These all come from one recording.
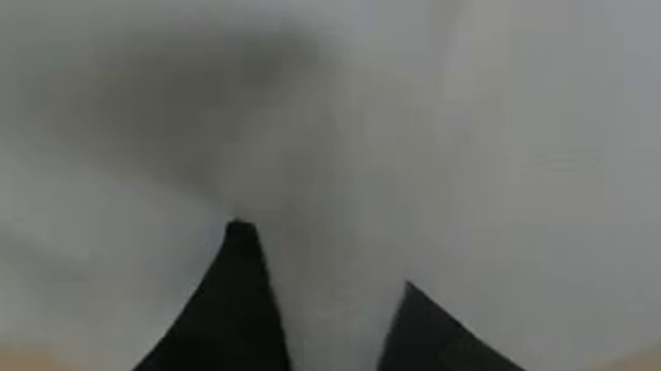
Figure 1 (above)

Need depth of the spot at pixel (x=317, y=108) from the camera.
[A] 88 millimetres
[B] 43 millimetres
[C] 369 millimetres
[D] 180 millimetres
[D] 180 millimetres
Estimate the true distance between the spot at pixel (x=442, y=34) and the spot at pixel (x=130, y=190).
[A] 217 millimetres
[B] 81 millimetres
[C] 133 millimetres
[B] 81 millimetres
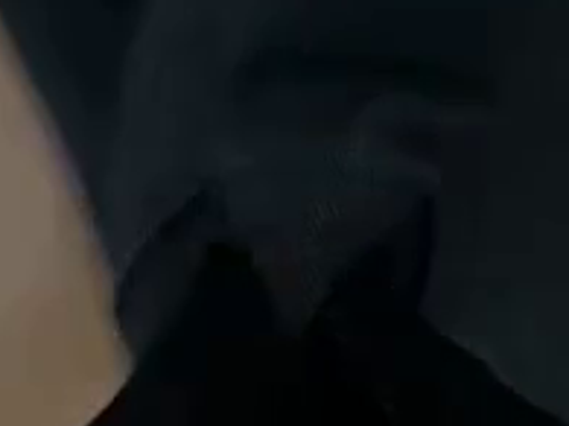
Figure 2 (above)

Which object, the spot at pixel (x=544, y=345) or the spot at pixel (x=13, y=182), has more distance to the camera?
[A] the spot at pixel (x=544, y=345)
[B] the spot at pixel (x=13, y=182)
[A] the spot at pixel (x=544, y=345)
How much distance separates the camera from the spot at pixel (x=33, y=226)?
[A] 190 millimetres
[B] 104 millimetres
[A] 190 millimetres
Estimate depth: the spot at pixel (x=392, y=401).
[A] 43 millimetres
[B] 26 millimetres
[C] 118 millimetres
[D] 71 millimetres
[D] 71 millimetres
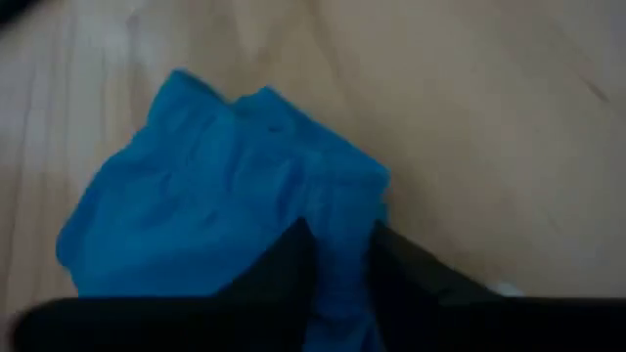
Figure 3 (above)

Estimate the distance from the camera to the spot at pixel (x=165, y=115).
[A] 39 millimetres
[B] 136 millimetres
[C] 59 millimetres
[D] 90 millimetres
[B] 136 millimetres
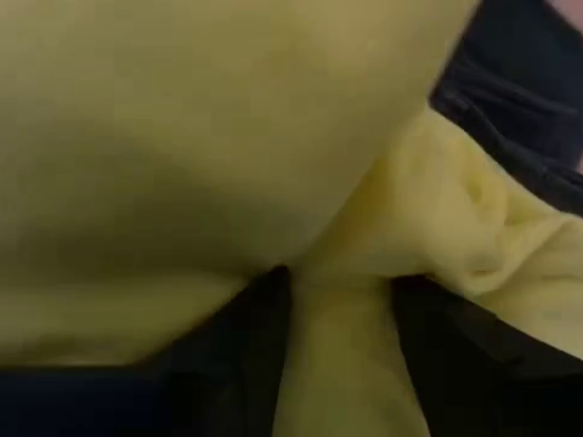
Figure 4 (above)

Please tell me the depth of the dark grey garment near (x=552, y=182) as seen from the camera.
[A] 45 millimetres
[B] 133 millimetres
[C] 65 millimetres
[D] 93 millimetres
[B] 133 millimetres
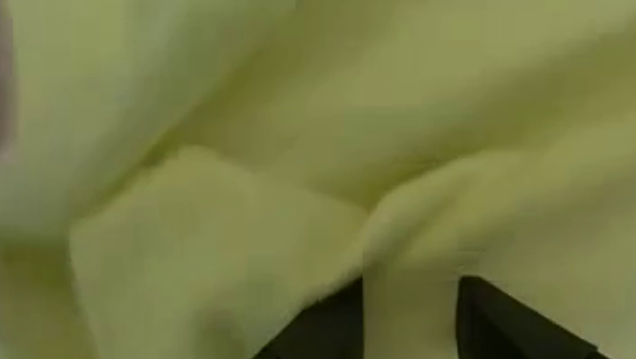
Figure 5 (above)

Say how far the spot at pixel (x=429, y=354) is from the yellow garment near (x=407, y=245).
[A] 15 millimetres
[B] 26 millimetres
[B] 26 millimetres
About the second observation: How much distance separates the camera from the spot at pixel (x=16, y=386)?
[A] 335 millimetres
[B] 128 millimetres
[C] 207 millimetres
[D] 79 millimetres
[C] 207 millimetres
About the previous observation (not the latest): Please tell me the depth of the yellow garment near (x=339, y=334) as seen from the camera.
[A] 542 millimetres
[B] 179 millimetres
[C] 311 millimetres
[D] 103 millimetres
[D] 103 millimetres
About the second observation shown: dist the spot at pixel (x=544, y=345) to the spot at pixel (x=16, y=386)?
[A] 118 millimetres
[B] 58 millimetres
[A] 118 millimetres
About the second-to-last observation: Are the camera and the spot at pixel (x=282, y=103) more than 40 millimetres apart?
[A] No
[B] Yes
[B] Yes
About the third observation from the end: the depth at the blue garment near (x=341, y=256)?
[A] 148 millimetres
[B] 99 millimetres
[B] 99 millimetres
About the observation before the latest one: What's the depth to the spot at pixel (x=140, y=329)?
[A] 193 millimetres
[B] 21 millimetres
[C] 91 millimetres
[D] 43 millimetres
[C] 91 millimetres
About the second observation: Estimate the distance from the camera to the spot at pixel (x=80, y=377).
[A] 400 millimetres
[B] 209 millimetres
[B] 209 millimetres
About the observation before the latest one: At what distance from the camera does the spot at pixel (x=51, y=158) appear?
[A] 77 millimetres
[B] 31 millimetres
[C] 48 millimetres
[A] 77 millimetres
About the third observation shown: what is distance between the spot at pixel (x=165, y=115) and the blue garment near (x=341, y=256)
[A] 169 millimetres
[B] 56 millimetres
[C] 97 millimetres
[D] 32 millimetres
[C] 97 millimetres
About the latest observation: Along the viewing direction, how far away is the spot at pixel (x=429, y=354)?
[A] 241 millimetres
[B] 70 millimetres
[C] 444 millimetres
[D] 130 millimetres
[D] 130 millimetres
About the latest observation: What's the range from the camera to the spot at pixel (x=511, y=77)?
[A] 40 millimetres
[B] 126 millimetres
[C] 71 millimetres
[B] 126 millimetres
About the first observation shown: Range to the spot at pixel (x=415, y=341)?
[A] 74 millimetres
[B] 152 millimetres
[A] 74 millimetres
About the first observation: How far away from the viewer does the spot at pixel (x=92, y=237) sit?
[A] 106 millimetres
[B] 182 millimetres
[B] 182 millimetres
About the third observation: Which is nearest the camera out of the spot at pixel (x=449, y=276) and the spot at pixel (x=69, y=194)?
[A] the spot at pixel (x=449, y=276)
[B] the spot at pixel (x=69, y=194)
[A] the spot at pixel (x=449, y=276)
